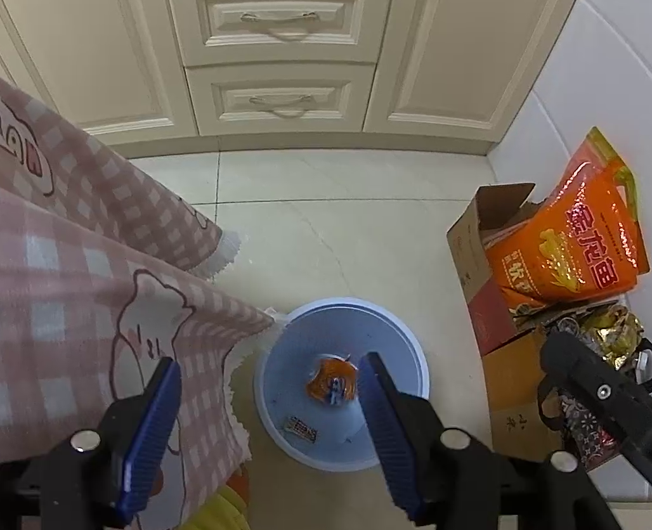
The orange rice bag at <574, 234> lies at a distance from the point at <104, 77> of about 0.999 meters.
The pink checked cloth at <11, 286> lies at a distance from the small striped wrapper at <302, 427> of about 0.666 meters.
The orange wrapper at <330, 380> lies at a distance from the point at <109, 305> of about 0.638 meters.
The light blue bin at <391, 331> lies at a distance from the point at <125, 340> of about 0.480 meters.
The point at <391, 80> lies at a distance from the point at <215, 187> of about 0.493 meters.
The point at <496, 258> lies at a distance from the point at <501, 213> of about 0.150 meters.
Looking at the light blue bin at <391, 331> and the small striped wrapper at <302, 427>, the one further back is the small striped wrapper.
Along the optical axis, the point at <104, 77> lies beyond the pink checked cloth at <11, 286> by 0.578 meters.
